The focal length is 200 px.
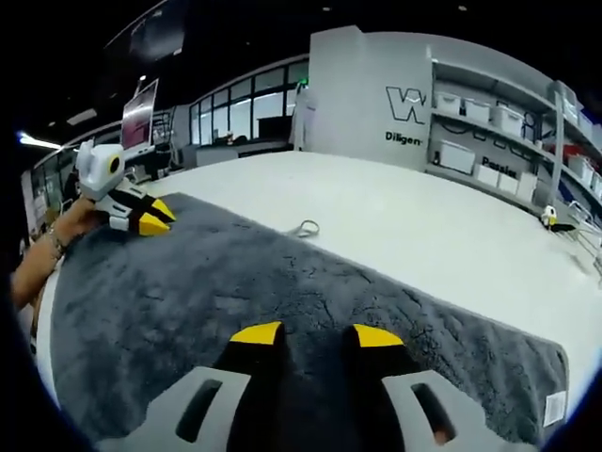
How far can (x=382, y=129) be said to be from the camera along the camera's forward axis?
217.7 cm

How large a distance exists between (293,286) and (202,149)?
303.6 centimetres

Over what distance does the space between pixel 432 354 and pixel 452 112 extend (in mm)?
2166

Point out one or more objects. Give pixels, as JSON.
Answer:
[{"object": "small metal ring", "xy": [306, 228]}, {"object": "small white tag", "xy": [554, 407]}]

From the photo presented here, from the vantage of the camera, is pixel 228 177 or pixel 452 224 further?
pixel 228 177

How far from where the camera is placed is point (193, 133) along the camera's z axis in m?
5.245

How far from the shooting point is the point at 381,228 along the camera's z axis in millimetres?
260

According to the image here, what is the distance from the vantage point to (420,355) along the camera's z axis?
9.2cm

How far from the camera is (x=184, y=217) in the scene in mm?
263

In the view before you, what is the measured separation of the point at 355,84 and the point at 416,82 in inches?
32.17

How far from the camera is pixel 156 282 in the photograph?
142mm

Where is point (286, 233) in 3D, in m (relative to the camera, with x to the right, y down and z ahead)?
(-0.030, -0.002, 0.236)

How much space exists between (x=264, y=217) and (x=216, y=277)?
0.449 feet

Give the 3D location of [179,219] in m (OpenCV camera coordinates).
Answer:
(-0.204, -0.023, 0.255)

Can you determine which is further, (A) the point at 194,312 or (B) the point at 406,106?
(B) the point at 406,106

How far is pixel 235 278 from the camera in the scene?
15.1 centimetres

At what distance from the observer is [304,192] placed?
1.260ft

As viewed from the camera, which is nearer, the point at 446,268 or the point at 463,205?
the point at 446,268
